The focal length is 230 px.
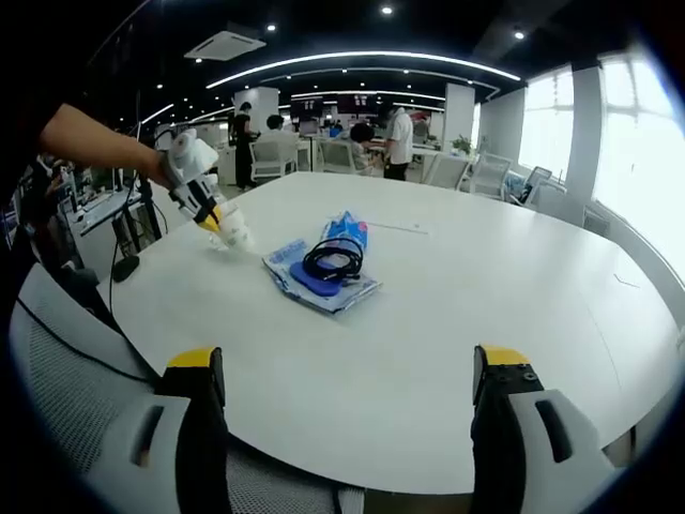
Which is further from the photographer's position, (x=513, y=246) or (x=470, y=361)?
(x=513, y=246)

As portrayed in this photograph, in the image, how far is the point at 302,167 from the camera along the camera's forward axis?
12.214ft

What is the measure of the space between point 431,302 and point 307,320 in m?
0.204

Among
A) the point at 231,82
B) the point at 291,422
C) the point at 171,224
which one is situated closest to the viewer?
the point at 291,422

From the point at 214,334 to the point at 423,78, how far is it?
6.405 m

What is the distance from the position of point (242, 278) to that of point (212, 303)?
0.264 feet

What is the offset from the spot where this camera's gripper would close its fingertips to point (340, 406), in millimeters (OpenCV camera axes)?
(-18, 113, 78)

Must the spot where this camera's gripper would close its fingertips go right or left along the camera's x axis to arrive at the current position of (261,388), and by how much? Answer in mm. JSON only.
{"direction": "left", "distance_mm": 111}

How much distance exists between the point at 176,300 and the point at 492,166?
268.8 cm

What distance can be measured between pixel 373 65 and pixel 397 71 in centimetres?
59.4

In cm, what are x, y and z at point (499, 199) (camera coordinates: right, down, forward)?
(172.5, -59.7, 208.4)

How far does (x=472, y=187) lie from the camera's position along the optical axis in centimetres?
204.7

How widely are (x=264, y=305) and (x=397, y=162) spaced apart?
2.552 metres

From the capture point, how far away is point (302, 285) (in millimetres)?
382

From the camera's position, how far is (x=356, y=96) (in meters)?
2.742

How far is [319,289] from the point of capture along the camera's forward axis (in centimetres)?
36.4

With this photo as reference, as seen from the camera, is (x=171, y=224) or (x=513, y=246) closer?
(x=513, y=246)

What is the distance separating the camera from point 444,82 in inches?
165.19

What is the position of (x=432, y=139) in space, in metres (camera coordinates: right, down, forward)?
(2.292, -2.996, 5.162)

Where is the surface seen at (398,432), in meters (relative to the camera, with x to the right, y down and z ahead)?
(0.054, 0.188, 0.176)

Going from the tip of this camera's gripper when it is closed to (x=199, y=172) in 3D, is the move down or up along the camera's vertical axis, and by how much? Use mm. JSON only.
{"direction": "up", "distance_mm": 175}

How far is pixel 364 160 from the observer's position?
7.276 feet

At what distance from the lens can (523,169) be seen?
302.5 cm

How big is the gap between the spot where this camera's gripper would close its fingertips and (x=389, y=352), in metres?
0.168

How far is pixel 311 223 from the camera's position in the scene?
614 mm

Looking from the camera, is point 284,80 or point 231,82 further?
point 284,80

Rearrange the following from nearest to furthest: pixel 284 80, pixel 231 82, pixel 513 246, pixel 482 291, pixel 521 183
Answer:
pixel 482 291 → pixel 513 246 → pixel 521 183 → pixel 231 82 → pixel 284 80
